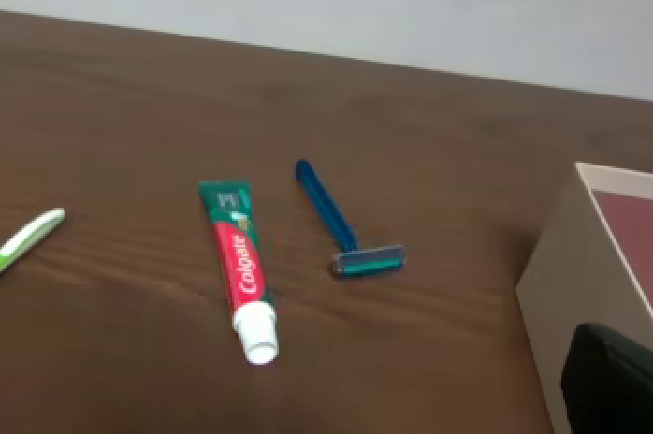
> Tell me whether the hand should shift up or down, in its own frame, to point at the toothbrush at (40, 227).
Down.
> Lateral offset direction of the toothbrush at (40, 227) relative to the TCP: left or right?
Left.
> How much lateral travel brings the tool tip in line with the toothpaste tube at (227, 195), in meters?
Left 0.023 m.
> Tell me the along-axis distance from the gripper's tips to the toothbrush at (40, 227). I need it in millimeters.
222 mm.
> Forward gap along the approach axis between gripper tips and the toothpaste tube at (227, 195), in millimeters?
263 mm.
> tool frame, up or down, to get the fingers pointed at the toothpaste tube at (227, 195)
Down.
